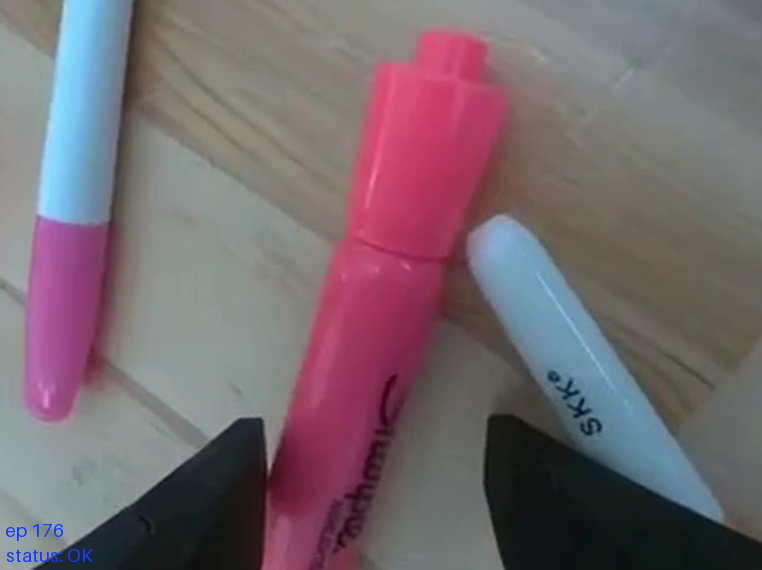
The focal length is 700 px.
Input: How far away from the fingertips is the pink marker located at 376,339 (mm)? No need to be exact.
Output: 20 millimetres
